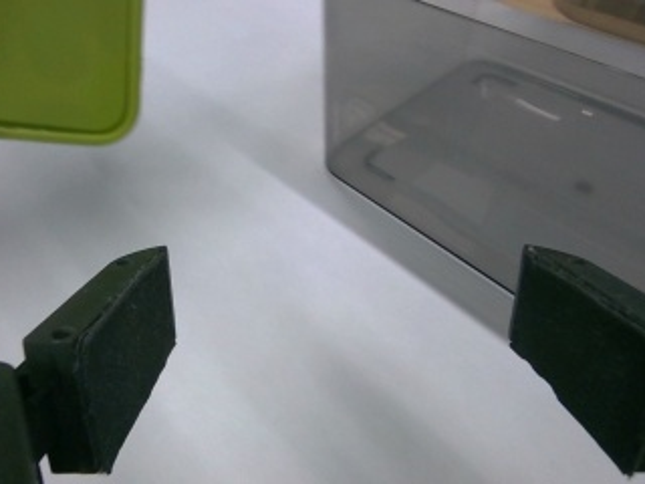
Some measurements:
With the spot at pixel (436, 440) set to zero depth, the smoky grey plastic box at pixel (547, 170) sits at 26mm.
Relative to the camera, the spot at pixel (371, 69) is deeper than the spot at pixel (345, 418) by 41mm.
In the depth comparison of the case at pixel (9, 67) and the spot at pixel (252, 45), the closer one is the case at pixel (9, 67).
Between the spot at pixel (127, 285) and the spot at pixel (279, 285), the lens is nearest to the spot at pixel (127, 285).
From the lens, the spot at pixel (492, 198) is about 179mm away.
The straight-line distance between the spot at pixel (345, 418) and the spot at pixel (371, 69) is 146mm.
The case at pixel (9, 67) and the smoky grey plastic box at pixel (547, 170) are 195mm apart.
